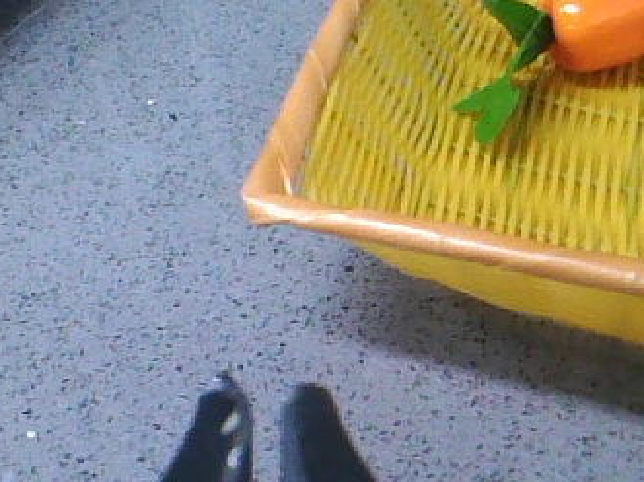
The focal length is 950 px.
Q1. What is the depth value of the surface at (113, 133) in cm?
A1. 41.6 cm

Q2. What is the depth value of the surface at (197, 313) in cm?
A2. 33.8 cm

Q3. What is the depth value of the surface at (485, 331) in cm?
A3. 32.6 cm

